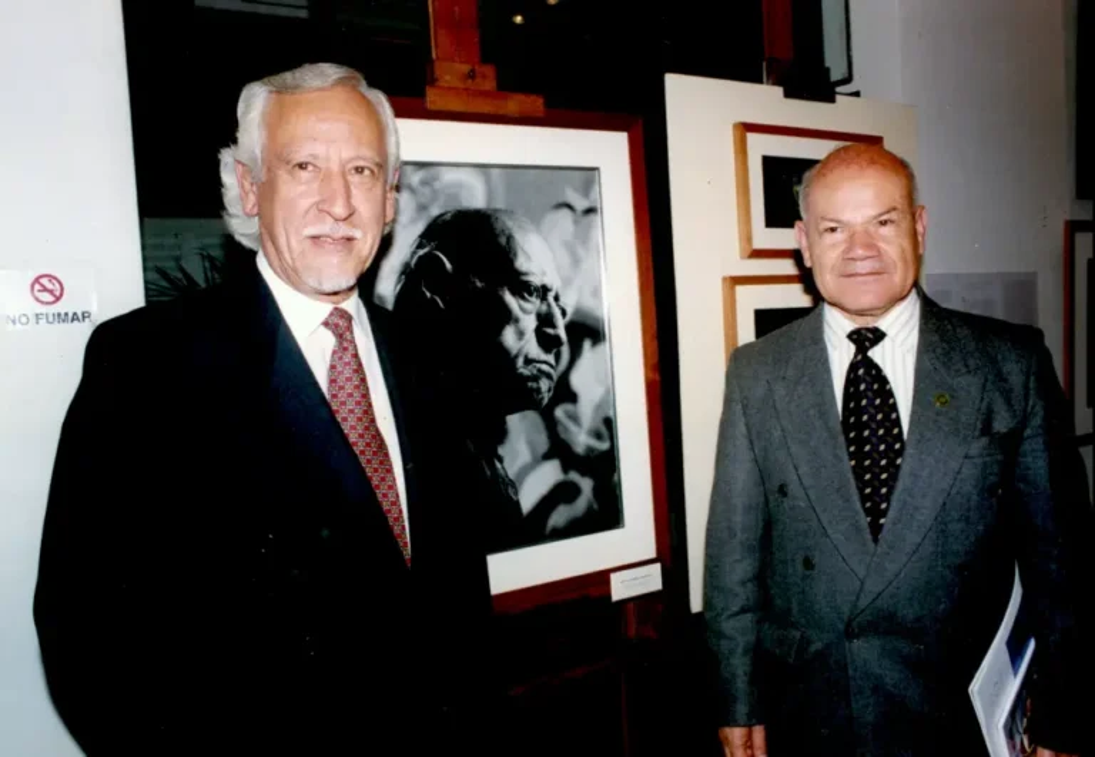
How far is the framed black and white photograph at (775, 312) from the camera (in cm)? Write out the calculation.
Edges: (722, 303), (814, 303)
Actual size ≈ 22.9 cm
Size in the image = 814 − 722 = 92 px
Focal length ≈ 720 px
Distance from the camera = focal length × actual size ÷ size in the image = 720 × 22.9 ÷ 92 = 179.2 cm
